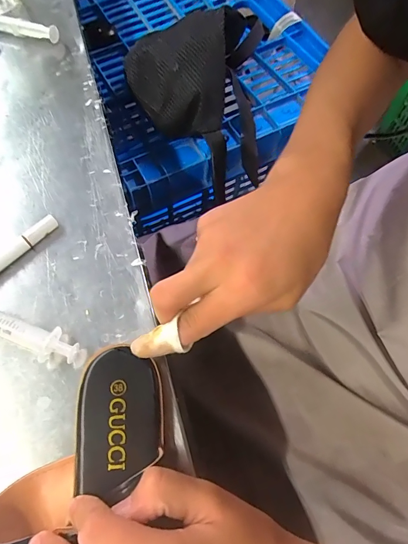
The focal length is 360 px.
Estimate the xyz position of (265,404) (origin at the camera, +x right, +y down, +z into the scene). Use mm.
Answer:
(64, 139, 377)

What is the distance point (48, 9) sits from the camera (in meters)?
0.472

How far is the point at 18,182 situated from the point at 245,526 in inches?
13.28

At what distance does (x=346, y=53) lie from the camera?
0.344 meters

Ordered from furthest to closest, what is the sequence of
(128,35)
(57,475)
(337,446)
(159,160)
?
1. (128,35)
2. (159,160)
3. (337,446)
4. (57,475)

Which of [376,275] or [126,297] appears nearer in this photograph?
[126,297]

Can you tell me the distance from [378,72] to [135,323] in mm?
288

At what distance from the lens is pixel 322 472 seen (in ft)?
1.061

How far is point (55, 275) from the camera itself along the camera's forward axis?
0.971 feet

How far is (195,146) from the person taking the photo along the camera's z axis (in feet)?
1.674

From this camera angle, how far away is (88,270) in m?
0.299

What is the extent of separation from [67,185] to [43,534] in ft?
0.904

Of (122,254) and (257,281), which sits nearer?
(257,281)

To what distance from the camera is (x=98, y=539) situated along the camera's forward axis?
16.4 centimetres

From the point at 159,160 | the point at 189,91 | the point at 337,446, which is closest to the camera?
the point at 337,446

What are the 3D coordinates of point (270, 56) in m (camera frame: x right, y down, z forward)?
(0.105, -0.343, 0.604)

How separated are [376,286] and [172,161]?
0.984 ft

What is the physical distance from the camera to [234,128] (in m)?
0.512

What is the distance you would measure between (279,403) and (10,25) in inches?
20.82

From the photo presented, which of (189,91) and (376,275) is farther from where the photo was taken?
(189,91)

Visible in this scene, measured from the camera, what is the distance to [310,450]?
0.349 meters

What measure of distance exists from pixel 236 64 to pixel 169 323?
0.471 metres

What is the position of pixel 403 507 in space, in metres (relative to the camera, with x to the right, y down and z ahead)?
(0.168, 0.200, 0.305)
